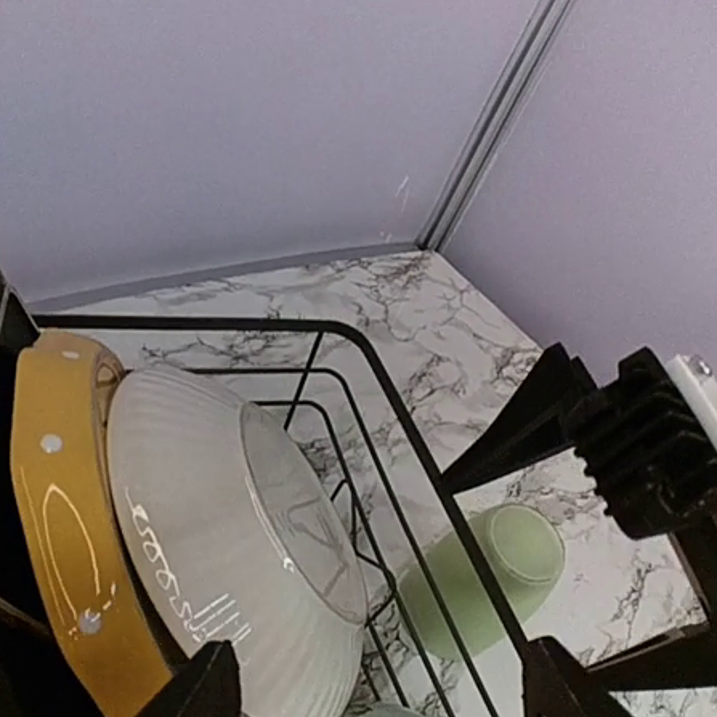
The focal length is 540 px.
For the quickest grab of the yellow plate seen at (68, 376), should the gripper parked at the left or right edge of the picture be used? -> Left.
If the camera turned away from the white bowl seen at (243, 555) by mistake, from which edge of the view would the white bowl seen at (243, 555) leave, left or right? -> Left.
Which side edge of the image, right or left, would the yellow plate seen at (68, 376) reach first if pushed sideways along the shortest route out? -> Left.
